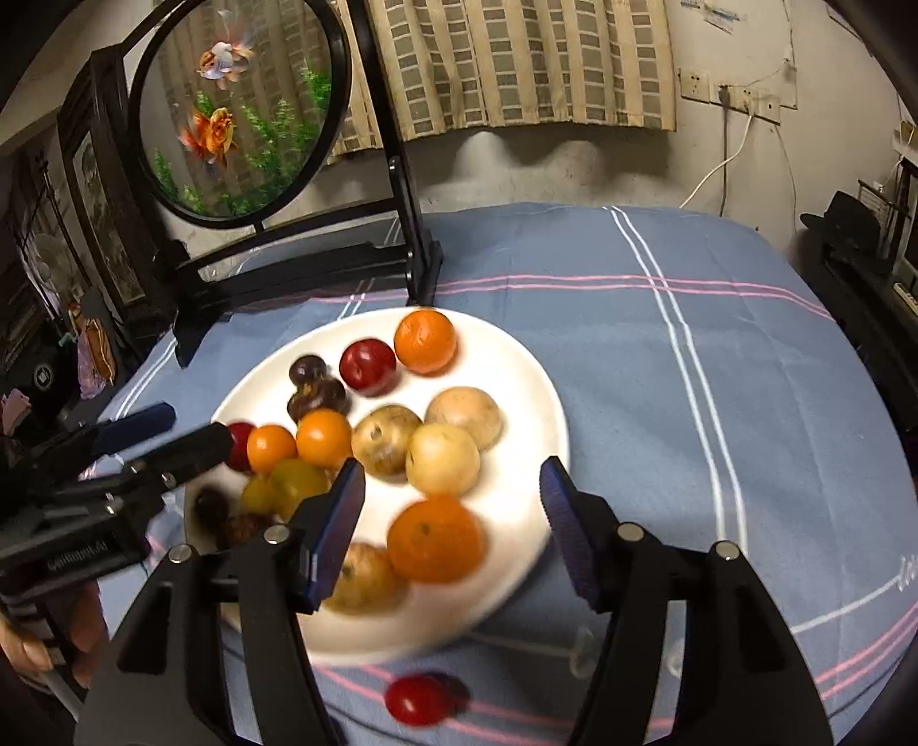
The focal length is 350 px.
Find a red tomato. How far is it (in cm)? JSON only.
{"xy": [368, 364], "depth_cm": 23.5}
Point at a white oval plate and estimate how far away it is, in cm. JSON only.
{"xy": [492, 361], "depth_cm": 23.5}
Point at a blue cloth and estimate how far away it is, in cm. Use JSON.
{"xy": [722, 407], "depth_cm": 17.8}
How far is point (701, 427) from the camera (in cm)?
17.5
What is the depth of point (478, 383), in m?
0.24
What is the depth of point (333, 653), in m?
0.11
